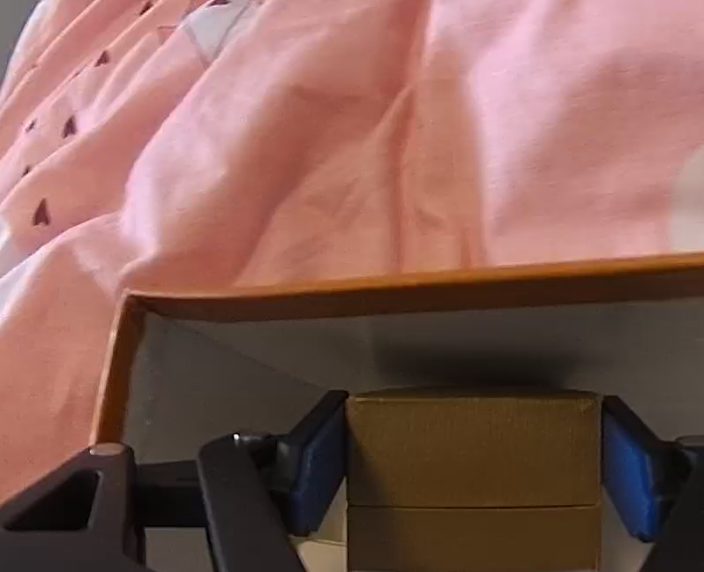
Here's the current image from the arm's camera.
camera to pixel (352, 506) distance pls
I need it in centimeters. 13.1 cm
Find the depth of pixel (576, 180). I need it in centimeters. 20.5 cm
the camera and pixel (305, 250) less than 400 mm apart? yes
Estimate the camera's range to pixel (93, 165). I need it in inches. 12.4 in
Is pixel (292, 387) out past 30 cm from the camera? no
